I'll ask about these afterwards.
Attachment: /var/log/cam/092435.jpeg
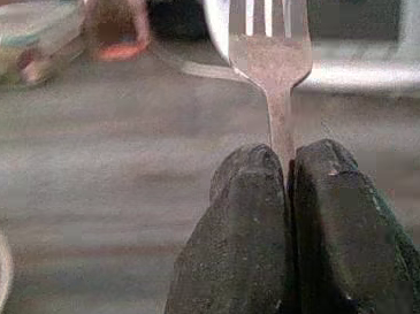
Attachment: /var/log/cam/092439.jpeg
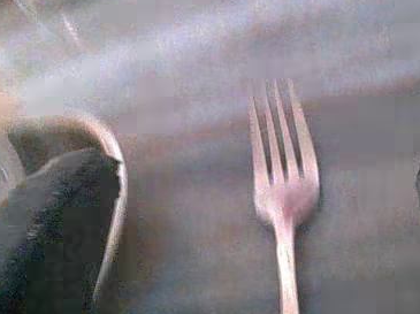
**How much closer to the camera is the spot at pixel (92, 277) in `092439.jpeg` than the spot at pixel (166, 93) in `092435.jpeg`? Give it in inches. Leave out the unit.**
14.5

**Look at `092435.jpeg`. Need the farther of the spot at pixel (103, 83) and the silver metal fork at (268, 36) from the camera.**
spot at pixel (103, 83)

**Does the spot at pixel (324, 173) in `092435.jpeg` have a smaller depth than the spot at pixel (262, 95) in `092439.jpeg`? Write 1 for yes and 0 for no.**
1

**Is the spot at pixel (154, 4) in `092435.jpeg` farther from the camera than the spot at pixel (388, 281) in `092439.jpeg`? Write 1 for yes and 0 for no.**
1

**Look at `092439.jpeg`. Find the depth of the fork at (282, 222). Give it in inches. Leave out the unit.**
5.5

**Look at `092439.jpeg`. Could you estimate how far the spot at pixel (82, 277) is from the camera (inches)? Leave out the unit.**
3.1

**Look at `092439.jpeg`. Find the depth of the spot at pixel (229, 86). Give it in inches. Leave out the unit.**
8.4

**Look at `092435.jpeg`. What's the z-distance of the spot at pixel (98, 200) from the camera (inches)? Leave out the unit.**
12.0

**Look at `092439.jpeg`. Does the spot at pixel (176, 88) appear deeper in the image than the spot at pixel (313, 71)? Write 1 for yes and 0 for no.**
1

